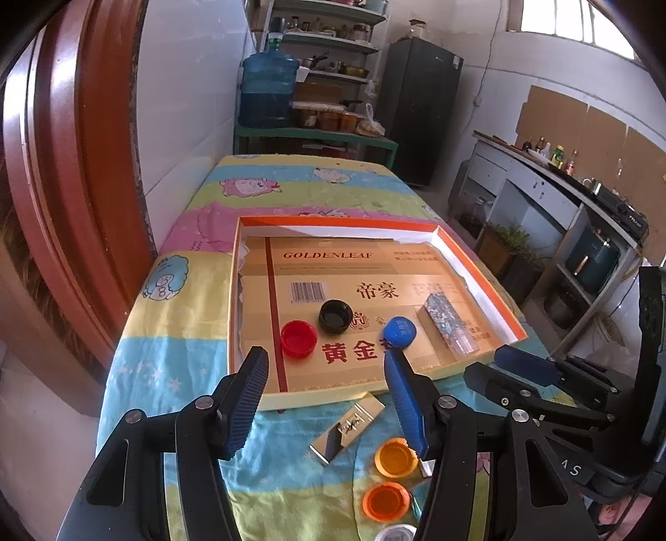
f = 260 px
How wide does the red cap seen at x=299, y=335 measure? Report lengths in cm.
3.0
How wide does the black cap seen at x=336, y=314 measure? Report lengths in cm.
3.0
Given the black cap seen at x=336, y=314 and the orange cap seen at x=396, y=461, return the one farther from the camera.
black cap
How far does the camera sit from the red cap seen at x=299, y=335? Report lengths in cm.
21.3
